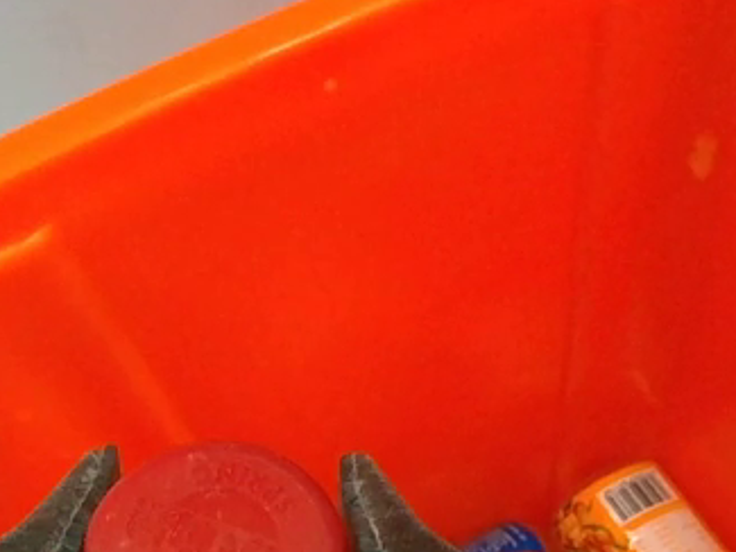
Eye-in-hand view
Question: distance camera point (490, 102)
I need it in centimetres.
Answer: 27.8 cm

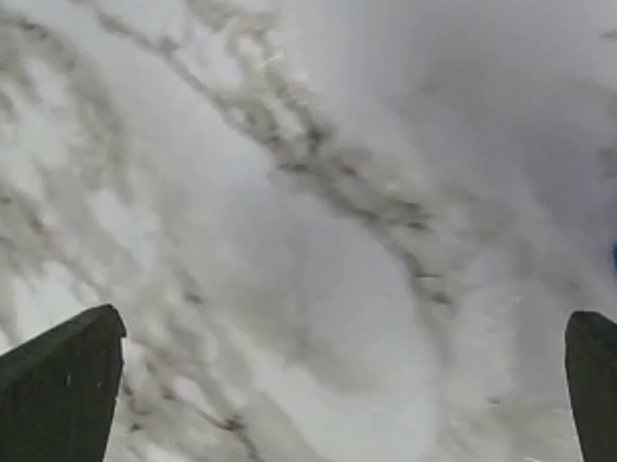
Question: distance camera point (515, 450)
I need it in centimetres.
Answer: 18.8 cm

